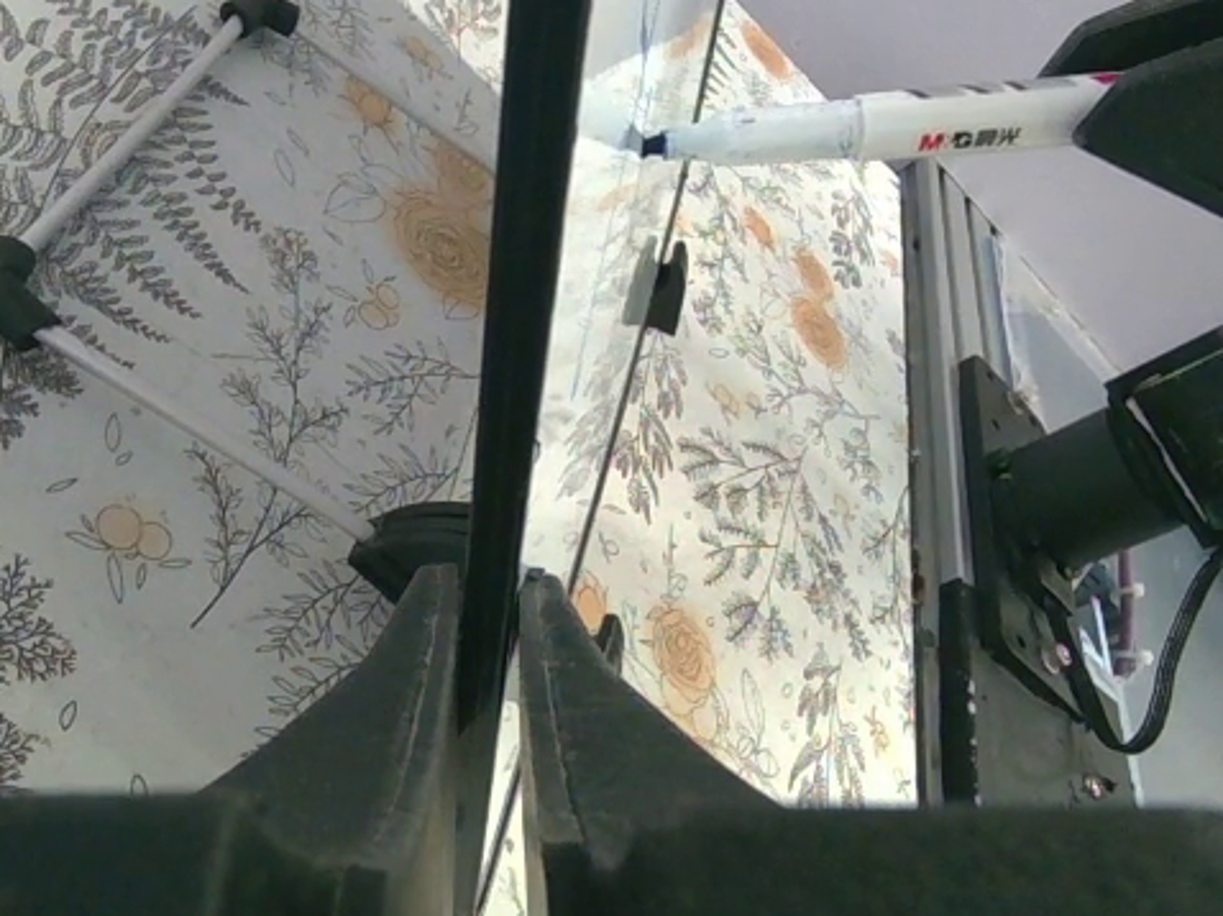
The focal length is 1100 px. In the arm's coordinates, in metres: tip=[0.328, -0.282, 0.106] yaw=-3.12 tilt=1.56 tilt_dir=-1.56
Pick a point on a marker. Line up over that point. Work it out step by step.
Marker: pixel (1006, 116)
Spot straight below the gripper: (189, 805)
Gap right in the image ≈ 0.038 m
Gap up in the image ≈ 0.061 m
Image right, in the arm's axes = (cos(yaw), sin(yaw)) = (cos(-3.12), sin(-3.12)) = (-1.000, -0.022)
Image up, in the arm's axes = (-sin(yaw), cos(yaw)) = (0.022, -1.000)
Move = gap right * image right + gap up * image up = 0.038 * (-1.000, -0.022) + 0.061 * (0.022, -1.000) = (-0.037, -0.062) m
New position = tip + move = (0.328, -0.282) + (-0.037, -0.062) = (0.291, -0.344) m
Distance to move = sqrt((-0.037)^2 + (-0.062)^2) = 0.072 m
Lined up before the move (within 0.02 m)? 0.072 >= 0.02, so no
